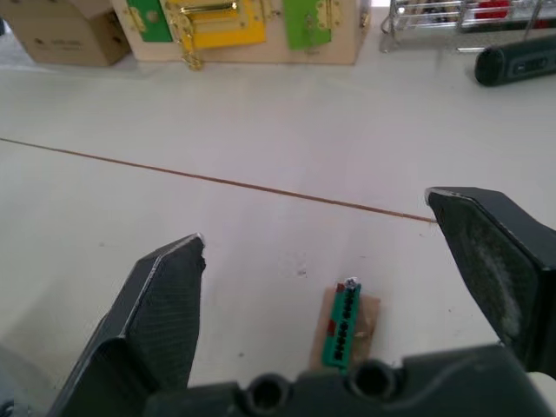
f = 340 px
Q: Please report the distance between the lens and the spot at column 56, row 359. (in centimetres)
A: Approximately 18.0 cm
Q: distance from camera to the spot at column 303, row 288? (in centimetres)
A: Approximately 18.0 cm
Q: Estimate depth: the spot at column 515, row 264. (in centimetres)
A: Approximately 6.3 cm
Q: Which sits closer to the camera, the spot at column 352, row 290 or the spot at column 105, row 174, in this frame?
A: The spot at column 352, row 290
